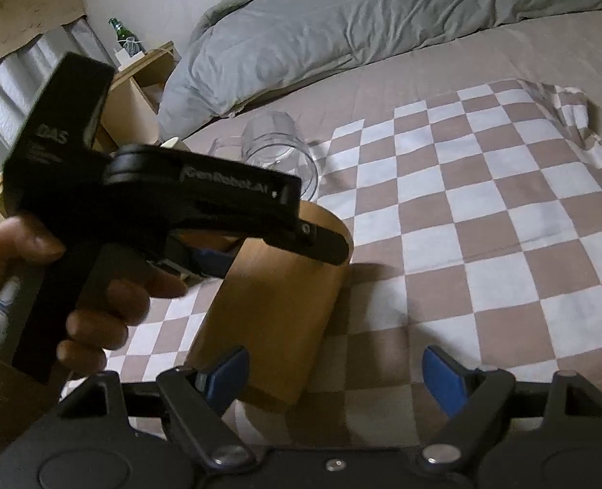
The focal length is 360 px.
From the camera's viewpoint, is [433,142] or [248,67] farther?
[248,67]

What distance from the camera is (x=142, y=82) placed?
124.7 cm

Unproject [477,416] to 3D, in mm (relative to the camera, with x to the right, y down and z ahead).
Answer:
(37, 36, 63)

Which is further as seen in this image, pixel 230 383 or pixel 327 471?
pixel 230 383

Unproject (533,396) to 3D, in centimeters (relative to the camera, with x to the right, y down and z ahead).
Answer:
(6.0, 4.0, 7.4)

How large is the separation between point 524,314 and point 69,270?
22.8 cm

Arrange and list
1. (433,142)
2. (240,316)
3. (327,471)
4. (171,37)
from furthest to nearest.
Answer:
(171,37)
(433,142)
(240,316)
(327,471)

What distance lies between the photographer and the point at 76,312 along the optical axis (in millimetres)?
140

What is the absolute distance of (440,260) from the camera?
0.218 m

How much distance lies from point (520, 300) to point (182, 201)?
0.576 ft

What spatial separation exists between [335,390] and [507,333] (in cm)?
10.0

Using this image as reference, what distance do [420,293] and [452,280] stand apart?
2.1cm

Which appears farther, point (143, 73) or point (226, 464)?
point (143, 73)

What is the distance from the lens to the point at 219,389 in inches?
3.99

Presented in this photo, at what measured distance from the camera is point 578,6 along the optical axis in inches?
21.88

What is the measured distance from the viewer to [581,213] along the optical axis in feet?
0.593

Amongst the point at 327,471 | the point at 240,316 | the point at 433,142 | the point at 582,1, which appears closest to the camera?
the point at 327,471

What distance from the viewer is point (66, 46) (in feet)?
3.540

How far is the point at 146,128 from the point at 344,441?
49.82 inches

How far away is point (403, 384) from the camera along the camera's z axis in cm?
17.5

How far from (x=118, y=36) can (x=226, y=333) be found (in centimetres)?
155.8

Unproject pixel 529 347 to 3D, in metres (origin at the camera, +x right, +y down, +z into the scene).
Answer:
(0.114, 0.052, 0.150)

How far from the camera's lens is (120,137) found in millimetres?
1212
